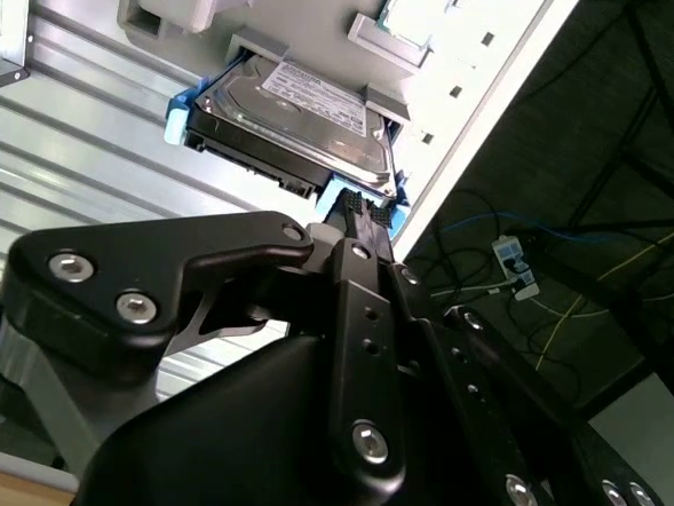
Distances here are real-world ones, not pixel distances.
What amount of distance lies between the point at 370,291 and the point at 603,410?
193.9 cm

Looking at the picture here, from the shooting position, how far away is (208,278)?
9.2cm

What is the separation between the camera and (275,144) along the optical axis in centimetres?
20.1

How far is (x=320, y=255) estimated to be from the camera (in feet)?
0.40

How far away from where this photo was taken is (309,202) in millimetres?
389

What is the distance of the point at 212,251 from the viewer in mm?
92

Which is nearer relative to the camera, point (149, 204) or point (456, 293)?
point (149, 204)

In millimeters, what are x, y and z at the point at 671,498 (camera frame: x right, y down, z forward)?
(1035, 761, 1403)

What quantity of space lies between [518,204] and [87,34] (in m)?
1.17

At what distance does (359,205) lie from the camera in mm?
160

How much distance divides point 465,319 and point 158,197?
0.34m

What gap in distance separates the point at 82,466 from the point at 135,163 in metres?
0.35

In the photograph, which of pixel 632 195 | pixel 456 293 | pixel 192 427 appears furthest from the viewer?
pixel 456 293

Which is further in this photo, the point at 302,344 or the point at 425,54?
the point at 425,54

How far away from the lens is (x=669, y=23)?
3.316ft

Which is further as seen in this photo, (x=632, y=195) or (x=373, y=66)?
(x=632, y=195)

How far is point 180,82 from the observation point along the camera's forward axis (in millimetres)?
337

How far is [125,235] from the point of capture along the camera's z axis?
8.3 cm

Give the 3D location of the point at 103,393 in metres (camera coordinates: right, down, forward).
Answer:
(-0.035, 0.021, 0.068)

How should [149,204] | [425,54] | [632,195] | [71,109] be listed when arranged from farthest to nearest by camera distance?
1. [632,195]
2. [149,204]
3. [71,109]
4. [425,54]

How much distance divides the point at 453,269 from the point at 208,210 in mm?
1109

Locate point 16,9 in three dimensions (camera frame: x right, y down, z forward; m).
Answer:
(-0.219, -0.166, 0.304)

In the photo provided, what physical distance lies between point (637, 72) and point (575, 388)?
1106 mm
